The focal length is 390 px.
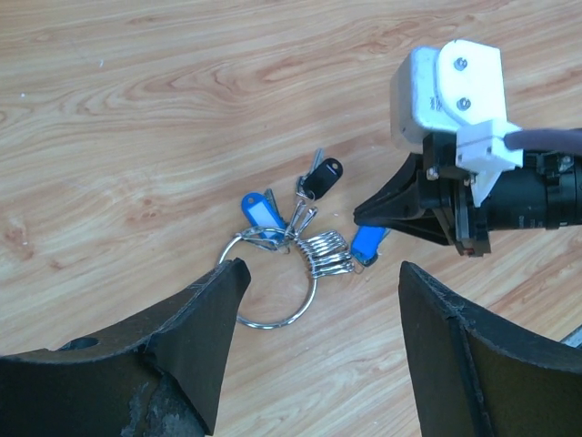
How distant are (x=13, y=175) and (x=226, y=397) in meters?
0.231

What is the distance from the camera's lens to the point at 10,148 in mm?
313

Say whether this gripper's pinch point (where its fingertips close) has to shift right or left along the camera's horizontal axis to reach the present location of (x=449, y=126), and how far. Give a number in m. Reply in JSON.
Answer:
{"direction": "right", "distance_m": 0.056}

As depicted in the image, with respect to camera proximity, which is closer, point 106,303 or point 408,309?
point 408,309

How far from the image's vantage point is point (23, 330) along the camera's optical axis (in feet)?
0.928

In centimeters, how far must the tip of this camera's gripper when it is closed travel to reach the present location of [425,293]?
4.8

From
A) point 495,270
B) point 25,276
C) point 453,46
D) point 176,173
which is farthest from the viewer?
point 495,270

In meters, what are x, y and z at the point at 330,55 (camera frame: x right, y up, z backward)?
(0.041, 0.168, -0.403)

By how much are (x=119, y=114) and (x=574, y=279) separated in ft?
1.566

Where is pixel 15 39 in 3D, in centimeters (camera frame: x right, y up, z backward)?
(-22.3, 14.5, -33.6)

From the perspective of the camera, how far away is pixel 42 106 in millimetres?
327

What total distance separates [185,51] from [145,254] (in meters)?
0.189

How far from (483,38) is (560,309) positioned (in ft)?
1.071

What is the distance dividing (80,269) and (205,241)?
92 mm

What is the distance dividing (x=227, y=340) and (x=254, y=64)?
0.312 meters

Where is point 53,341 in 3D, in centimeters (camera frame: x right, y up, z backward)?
(-16.5, -8.6, -28.5)

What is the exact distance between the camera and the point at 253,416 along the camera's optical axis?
0.979ft

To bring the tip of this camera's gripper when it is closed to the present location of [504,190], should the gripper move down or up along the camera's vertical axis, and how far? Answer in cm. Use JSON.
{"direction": "up", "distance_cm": 3.4}

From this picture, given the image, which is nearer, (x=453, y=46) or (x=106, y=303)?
(x=453, y=46)

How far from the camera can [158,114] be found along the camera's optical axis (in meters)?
0.346

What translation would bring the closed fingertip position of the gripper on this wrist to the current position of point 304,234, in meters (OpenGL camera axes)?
(0.002, 0.005, -0.197)

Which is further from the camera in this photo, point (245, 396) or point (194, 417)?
point (245, 396)

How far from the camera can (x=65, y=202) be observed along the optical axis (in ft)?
1.020

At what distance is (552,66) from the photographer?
0.478 meters

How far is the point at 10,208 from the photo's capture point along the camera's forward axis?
0.990 feet

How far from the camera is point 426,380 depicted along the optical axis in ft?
0.352

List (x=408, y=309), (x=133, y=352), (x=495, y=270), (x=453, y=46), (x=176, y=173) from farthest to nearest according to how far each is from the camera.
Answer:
(x=495, y=270), (x=176, y=173), (x=453, y=46), (x=408, y=309), (x=133, y=352)
